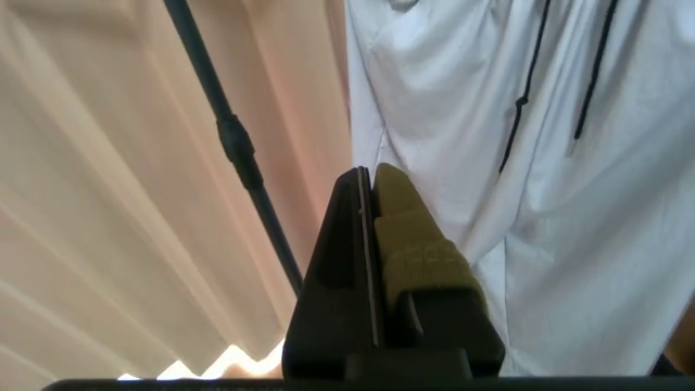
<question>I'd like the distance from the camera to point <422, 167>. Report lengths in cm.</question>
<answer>51.7 cm</answer>
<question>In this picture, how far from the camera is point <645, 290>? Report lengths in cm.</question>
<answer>35.2 cm</answer>
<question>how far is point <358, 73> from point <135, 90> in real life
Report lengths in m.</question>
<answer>0.357 m</answer>
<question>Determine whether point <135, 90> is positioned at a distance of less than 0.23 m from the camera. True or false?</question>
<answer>false</answer>
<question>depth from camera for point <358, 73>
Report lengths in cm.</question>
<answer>51.2 cm</answer>
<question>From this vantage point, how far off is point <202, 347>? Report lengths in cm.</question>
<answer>106.7 cm</answer>
